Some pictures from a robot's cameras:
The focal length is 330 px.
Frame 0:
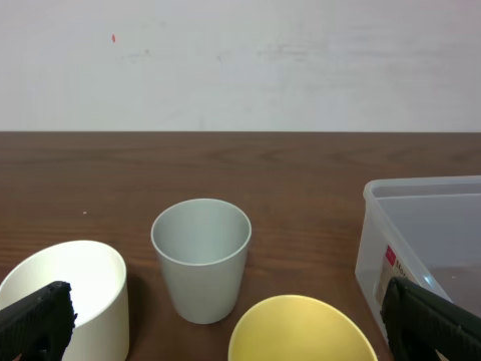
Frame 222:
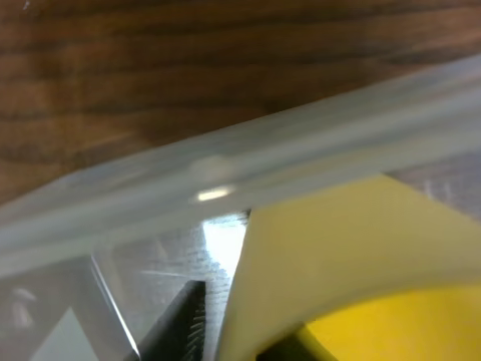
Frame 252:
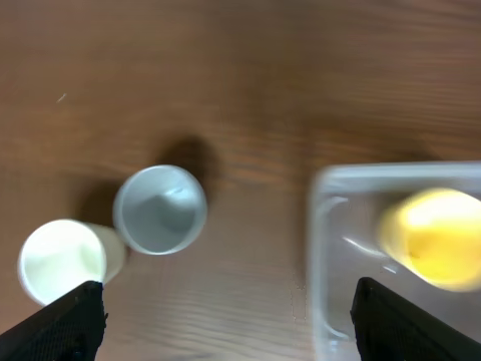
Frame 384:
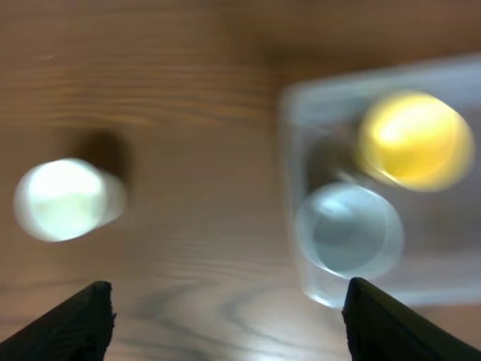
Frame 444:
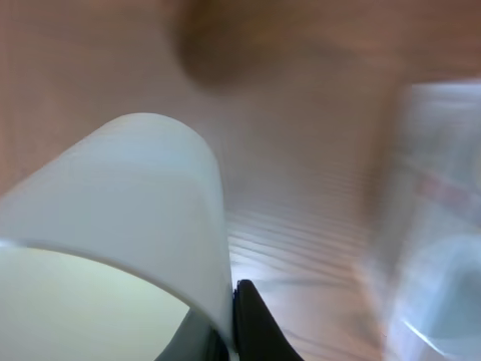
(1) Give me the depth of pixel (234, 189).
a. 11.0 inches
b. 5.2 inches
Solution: a
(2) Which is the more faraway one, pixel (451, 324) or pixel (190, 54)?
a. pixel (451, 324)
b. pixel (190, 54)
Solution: a
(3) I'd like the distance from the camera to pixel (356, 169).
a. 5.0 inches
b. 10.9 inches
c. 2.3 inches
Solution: b
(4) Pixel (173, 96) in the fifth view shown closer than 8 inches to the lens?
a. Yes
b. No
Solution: b
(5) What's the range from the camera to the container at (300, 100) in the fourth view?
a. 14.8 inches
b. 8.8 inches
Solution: a
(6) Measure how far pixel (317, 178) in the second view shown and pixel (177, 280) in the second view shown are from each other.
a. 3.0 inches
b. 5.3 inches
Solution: a
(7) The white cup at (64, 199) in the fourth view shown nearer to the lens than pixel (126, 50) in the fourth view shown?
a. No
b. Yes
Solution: b
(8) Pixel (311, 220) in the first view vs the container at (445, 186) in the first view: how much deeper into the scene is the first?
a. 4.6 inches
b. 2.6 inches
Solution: a
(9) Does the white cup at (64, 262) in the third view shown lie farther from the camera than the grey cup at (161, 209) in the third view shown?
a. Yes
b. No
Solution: b
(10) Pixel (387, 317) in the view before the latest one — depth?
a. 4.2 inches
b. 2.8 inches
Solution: b
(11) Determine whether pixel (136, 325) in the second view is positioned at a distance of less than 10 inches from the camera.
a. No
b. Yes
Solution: b
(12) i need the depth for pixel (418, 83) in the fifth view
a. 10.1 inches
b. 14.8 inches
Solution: a
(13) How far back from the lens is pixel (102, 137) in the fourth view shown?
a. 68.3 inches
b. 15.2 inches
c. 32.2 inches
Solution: b
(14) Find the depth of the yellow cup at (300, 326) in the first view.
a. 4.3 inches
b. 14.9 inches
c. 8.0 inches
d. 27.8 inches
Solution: c
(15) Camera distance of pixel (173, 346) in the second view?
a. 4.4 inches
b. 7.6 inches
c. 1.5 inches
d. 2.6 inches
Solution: d
